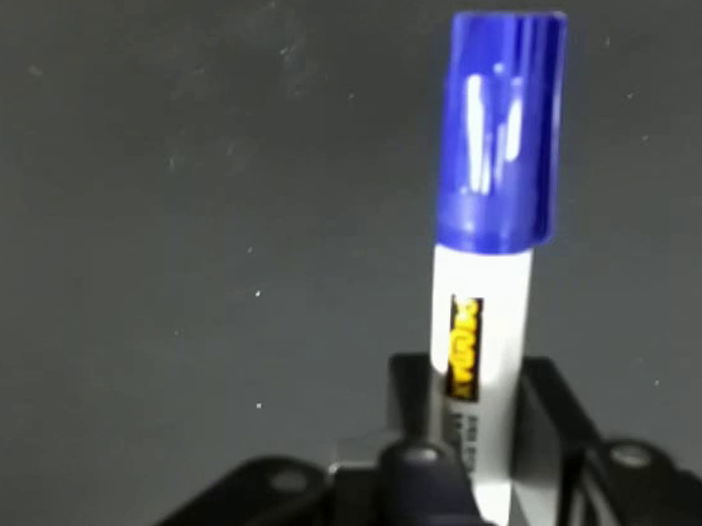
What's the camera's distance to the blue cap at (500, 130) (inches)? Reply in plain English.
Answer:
The blue cap at (500, 130) has a depth from the camera of 5.7 in.
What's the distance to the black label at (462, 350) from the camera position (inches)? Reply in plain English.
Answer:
Relative to the camera, the black label at (462, 350) sits at a depth of 6.1 in.
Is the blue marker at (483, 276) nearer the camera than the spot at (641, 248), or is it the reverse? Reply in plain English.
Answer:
Between the spot at (641, 248) and the blue marker at (483, 276), the nearer to the camera turns out to be the blue marker at (483, 276).
